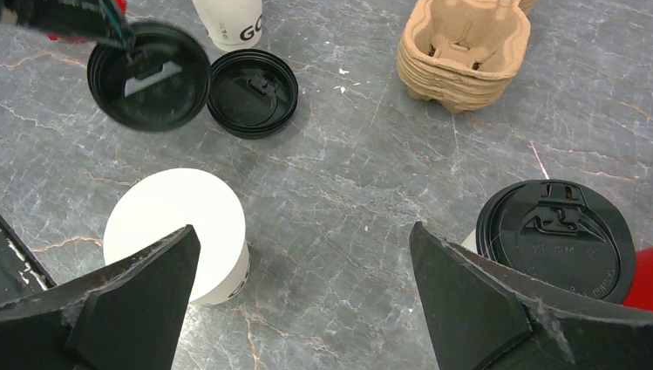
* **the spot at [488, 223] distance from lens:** 23.8 cm
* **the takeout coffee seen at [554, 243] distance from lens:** 22.8 cm
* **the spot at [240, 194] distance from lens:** 36.1 cm
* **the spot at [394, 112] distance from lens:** 40.6 cm
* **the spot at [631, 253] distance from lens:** 22.5 cm
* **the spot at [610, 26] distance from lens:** 46.7 cm
